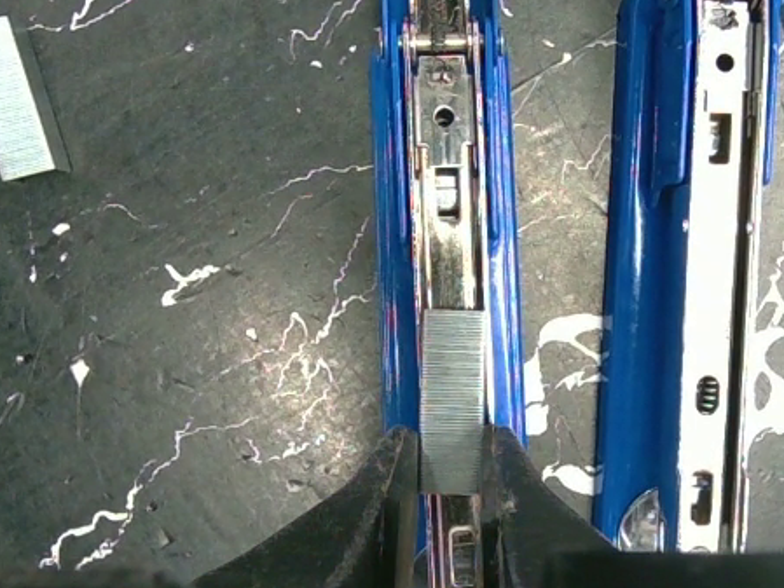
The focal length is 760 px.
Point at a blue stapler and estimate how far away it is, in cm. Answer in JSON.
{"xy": [701, 21], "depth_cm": 15.3}
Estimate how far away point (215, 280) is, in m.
0.183
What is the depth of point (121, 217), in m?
0.179
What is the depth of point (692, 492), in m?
0.169
